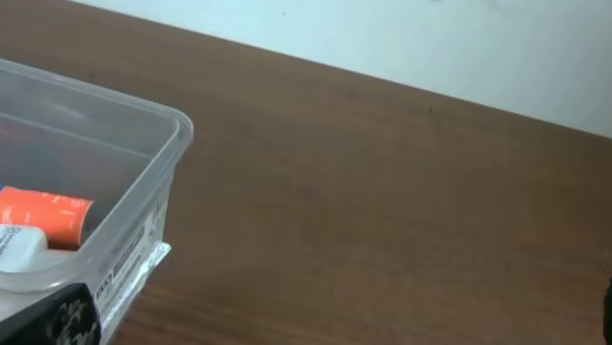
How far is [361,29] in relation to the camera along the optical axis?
0.590 meters

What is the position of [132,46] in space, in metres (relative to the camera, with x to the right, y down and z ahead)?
(-0.193, -0.141, 0.546)

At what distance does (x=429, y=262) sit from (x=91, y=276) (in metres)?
0.245

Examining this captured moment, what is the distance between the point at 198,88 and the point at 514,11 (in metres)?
0.375

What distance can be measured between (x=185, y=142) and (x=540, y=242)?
0.313 m

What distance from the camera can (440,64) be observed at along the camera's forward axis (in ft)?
1.974

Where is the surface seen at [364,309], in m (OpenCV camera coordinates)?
(0.038, 0.086, 0.317)

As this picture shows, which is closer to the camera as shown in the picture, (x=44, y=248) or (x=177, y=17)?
(x=44, y=248)

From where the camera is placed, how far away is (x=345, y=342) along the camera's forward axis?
0.967 feet

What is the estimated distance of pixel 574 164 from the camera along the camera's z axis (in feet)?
1.789

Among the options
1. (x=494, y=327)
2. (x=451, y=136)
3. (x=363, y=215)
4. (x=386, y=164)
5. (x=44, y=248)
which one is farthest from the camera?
(x=451, y=136)

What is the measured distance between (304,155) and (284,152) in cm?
1.8

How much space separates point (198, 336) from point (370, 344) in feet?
0.326

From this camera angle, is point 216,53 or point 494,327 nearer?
point 494,327

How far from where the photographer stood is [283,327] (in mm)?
295

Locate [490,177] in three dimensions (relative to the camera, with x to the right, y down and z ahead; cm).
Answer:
(18.4, 0.5, 48.0)

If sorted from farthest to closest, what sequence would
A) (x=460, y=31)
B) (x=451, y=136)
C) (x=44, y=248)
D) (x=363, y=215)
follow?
(x=460, y=31) → (x=451, y=136) → (x=363, y=215) → (x=44, y=248)

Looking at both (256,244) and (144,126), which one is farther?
(256,244)

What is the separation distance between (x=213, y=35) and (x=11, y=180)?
0.358 m

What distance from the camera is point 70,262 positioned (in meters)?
0.182

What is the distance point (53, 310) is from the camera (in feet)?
0.271

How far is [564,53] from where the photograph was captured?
1.885 ft

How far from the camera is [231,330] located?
0.940 feet
